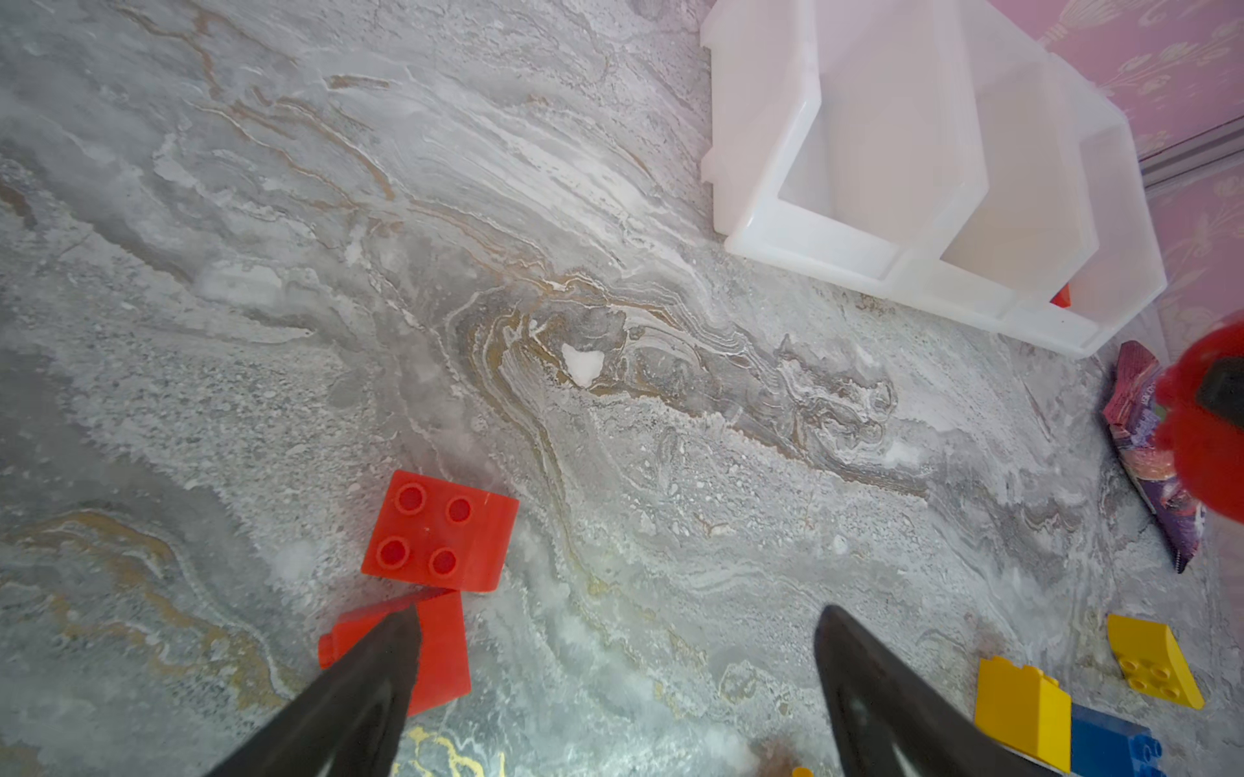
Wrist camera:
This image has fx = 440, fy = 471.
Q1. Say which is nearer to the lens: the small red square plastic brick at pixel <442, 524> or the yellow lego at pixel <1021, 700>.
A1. The small red square plastic brick

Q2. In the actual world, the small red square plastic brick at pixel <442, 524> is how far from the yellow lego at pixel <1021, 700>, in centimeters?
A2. 34.4 cm

